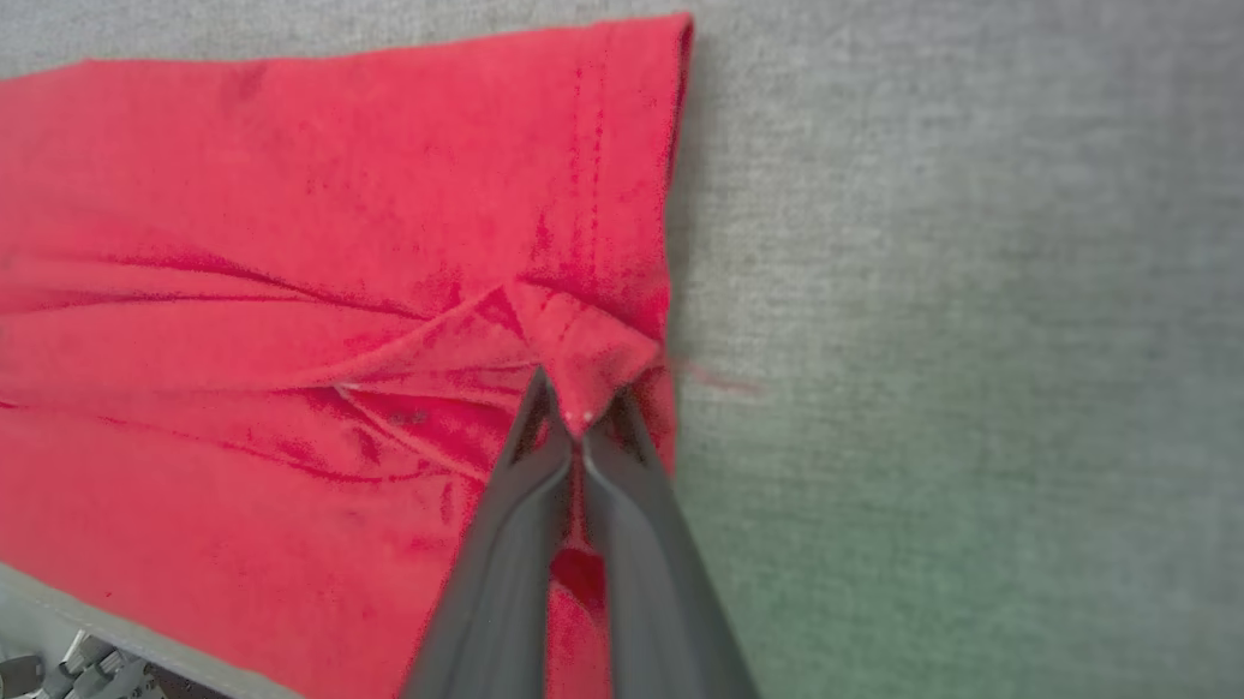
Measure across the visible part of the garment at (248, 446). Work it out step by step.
Actual size ≈ 14.3 cm
Endpoints: (248, 61), (248, 670)
Size in pixels = 670 − 61 = 609 px
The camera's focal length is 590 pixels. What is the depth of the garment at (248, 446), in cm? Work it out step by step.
Distance from the camera = focal length × actual size / size in pixels = 590 × 14.3 / 609 = 13.9 cm
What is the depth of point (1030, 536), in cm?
8.1
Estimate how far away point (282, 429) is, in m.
0.13
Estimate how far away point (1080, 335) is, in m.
0.08
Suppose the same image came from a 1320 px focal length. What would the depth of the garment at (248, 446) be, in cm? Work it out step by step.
Distance from the camera = focal length × actual size / size in pixels = 1320 × 14.3 / 609 = 31.0 cm
